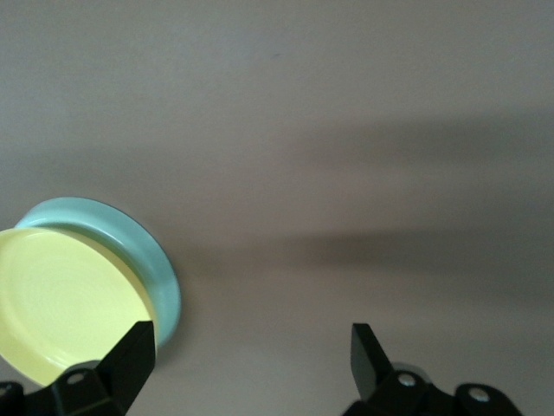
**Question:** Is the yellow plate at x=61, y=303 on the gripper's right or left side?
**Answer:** left

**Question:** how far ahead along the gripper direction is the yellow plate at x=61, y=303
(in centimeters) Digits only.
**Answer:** 14.9

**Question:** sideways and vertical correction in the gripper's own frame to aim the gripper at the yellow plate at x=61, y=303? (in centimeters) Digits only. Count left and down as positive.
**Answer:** (19.4, 4.7)

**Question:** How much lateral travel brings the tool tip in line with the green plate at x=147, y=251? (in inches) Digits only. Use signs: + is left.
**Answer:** 4.0

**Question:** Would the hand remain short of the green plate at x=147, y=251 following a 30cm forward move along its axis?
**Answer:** nope

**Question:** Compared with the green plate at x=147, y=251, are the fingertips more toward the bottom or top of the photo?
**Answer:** bottom

